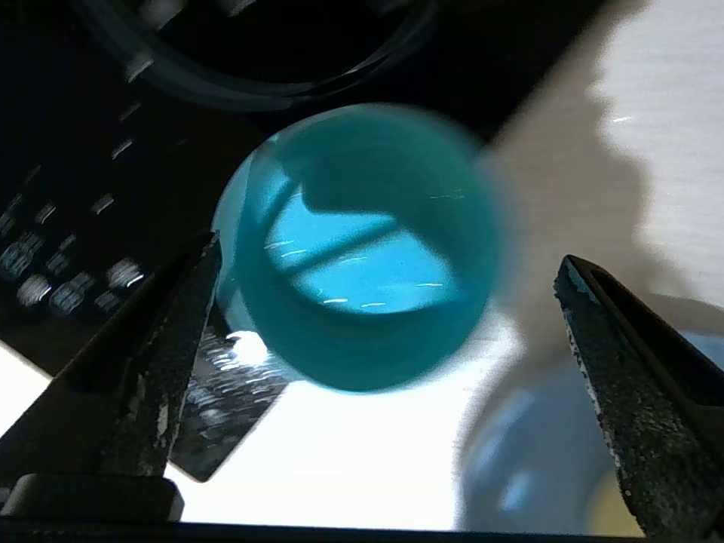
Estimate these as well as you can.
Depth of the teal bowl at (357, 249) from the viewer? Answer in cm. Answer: 21.9
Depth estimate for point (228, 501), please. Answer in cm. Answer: 26.5
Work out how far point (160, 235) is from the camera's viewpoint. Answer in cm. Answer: 22.9
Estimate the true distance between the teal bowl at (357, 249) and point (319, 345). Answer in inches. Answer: 1.8
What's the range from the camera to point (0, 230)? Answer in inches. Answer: 8.9
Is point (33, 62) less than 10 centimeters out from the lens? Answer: no
